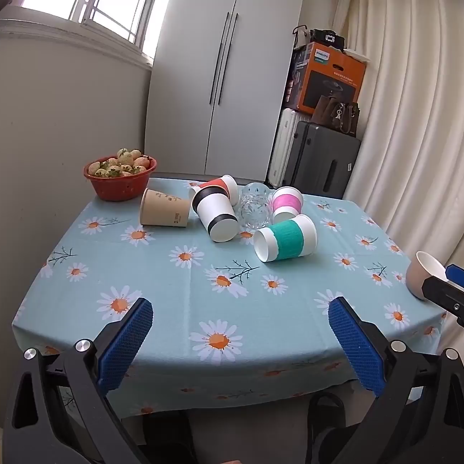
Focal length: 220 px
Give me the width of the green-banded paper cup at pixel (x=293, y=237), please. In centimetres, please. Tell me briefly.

Roughly 6.1 centimetres.

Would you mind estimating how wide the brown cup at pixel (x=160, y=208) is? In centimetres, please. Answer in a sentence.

It's about 5.5 centimetres across.

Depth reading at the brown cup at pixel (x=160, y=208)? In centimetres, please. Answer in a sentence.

It's roughly 36.2 centimetres from the lens.

